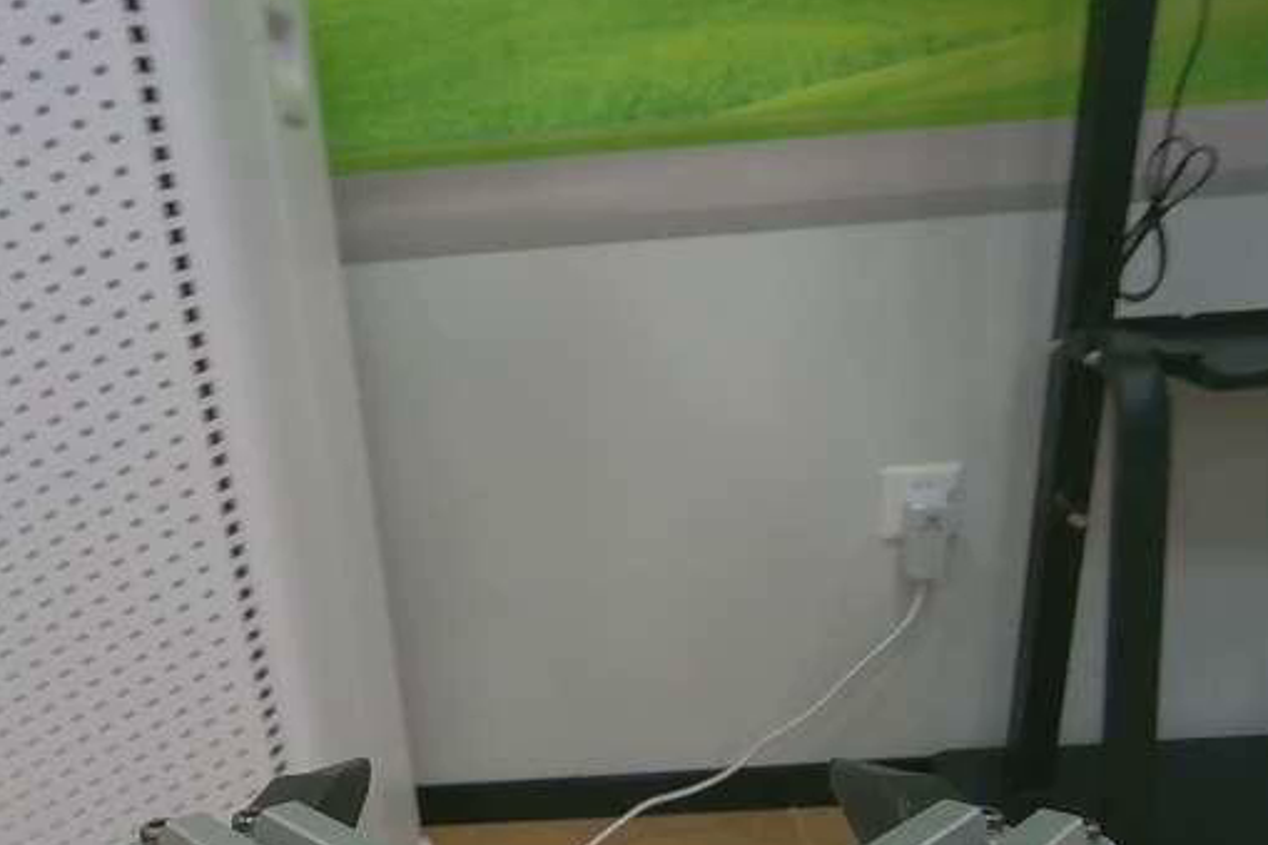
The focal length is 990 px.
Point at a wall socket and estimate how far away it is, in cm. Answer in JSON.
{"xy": [932, 487], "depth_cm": 106.3}
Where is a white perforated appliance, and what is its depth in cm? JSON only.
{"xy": [68, 574], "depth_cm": 57.6}
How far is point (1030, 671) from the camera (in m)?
1.029
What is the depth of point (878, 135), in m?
0.939
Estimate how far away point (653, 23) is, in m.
0.903
